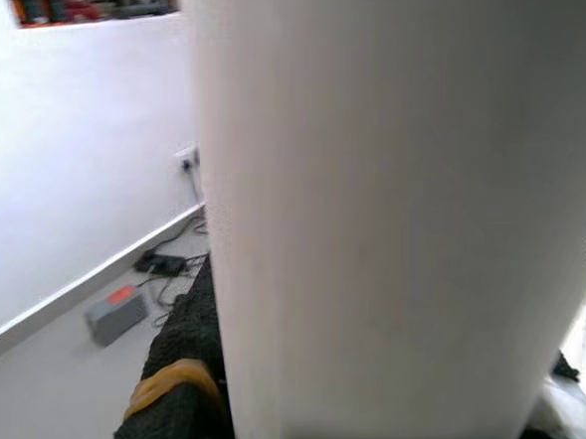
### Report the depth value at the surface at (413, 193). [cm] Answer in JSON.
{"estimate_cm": 5.4}

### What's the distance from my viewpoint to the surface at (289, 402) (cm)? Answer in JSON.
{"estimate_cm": 6.4}

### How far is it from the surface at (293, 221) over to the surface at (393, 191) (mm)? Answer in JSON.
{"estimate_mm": 14}

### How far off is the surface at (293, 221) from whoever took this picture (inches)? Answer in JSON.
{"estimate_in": 2.2}

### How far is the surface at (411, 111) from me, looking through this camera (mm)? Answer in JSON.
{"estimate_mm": 51}

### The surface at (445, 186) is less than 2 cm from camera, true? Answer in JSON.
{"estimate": false}

